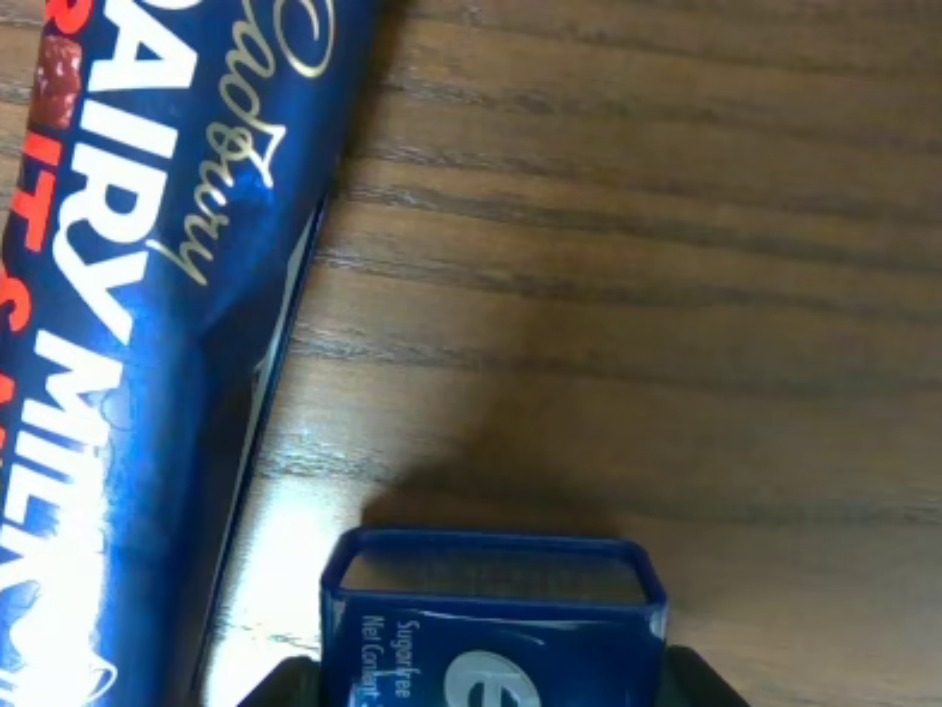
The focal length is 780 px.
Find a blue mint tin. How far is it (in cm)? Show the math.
Pixel: (490, 631)
Edges: (324, 696), (653, 696)
Span in pixels = 653 - 324 = 329 px
Physical span ≈ 3.6 cm
Depth = focal length × physical span / span in pixels = 780 × 3.6 / 329 = 8.5 cm
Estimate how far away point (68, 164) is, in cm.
7.5
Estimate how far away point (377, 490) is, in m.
0.104
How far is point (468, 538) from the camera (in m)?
0.100
